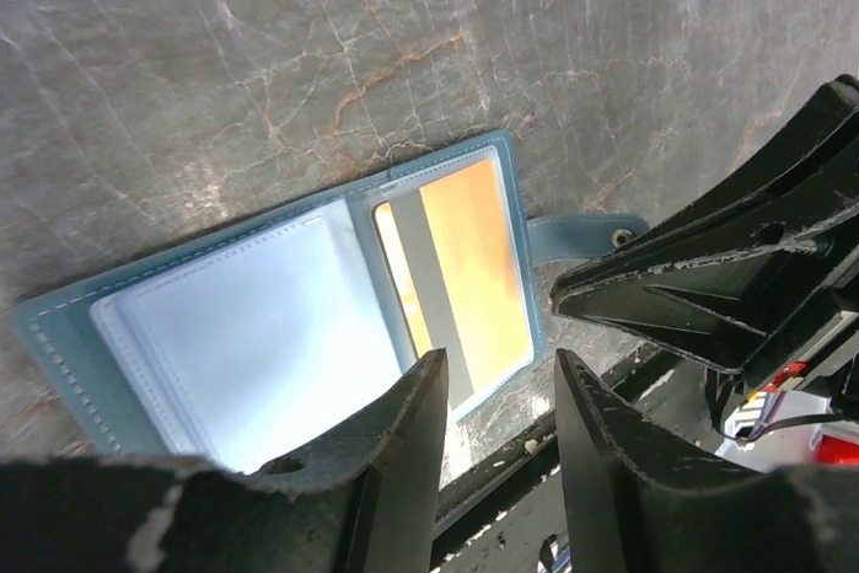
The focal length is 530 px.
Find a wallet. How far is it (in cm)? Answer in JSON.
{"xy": [214, 349], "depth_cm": 14.4}
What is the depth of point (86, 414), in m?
0.128
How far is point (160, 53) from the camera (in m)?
0.126
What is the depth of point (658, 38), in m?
0.278
